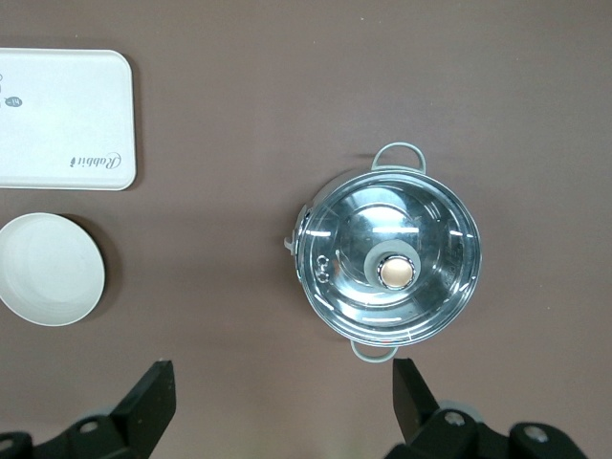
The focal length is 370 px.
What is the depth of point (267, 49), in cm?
57.4
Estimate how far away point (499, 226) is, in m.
0.606
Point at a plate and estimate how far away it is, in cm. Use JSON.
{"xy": [52, 265], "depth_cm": 64.1}
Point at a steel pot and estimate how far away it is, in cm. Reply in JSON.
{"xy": [383, 244], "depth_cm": 46.3}
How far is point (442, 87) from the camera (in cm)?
57.4
